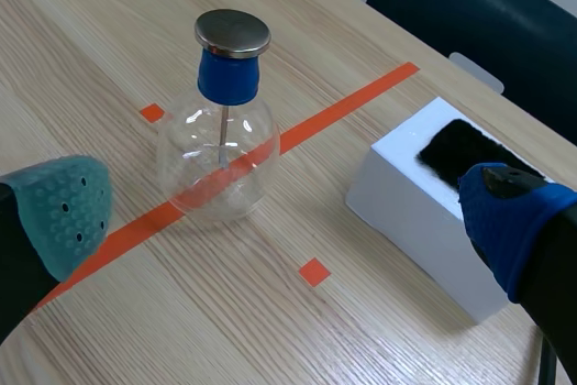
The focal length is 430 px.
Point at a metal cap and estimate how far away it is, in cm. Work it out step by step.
Position in the image: (234, 34)
Opposite edges: (194, 27), (269, 40)
Size in the image = sqrt((269 - 194)^2 + (40 - 27)^2) = 76 px
True size: about 4.6 cm
Distance from the camera = focal length * true size / size in the image = 430 * 4.6 / 76 = 26.0 cm
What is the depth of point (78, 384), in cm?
26.0
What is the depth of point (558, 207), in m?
0.084
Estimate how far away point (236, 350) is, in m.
0.296
